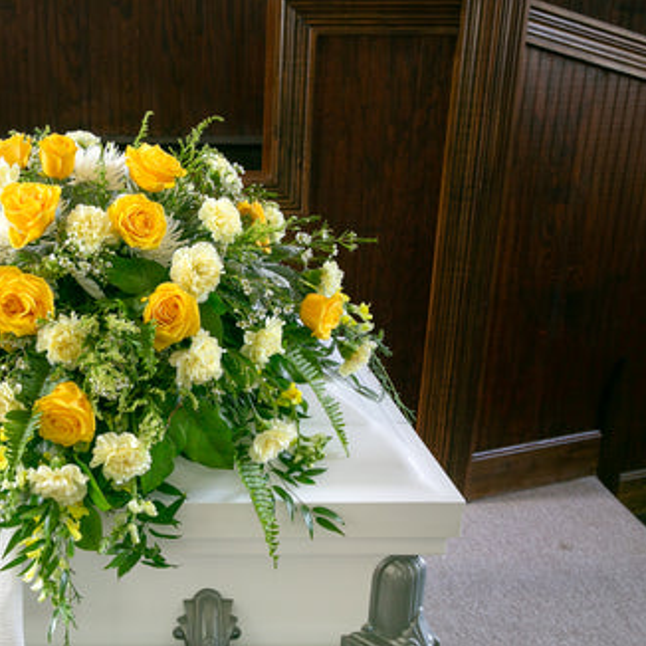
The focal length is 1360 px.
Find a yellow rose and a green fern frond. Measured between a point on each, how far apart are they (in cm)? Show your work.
Yellow rose: at (14, 300), depth ~ 161.3 cm
Green fern frond: at (260, 500), depth ~ 162.7 cm
Gap in the image plane ~ 37.9 cm
Depth gap = 162.7 - 161.3 = 1.4 cm
Straight-line distance = sqrt(gap in the image plane**2 + depth gap**2) = sqrt(37.9**2 + 1.4**2) = 37.9 cm
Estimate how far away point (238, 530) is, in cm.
167.5
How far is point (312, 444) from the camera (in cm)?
175.2
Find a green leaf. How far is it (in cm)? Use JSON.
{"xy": [203, 436], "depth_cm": 168.6}
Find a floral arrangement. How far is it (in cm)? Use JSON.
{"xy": [88, 343], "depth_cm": 164.8}
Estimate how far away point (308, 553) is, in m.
1.716
